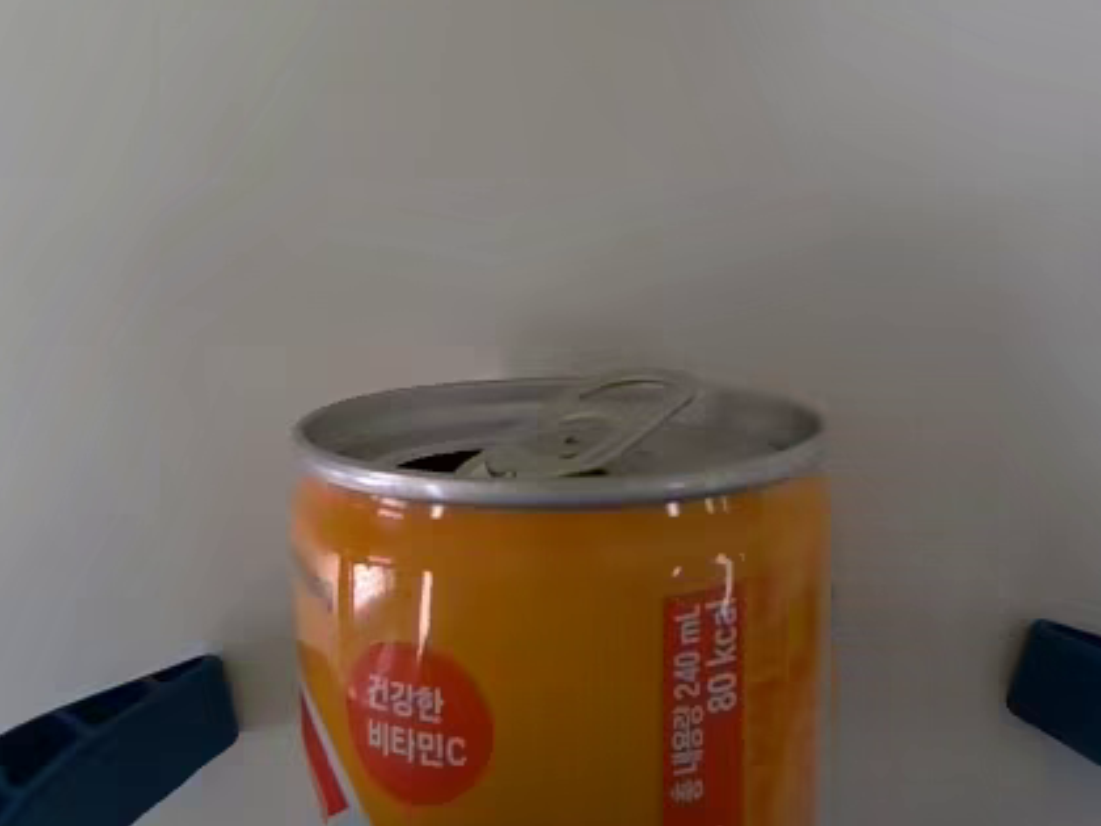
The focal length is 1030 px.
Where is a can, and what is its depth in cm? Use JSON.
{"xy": [562, 722], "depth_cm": 8.0}
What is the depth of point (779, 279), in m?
0.12
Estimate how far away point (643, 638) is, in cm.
8.0
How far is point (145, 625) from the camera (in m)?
0.14
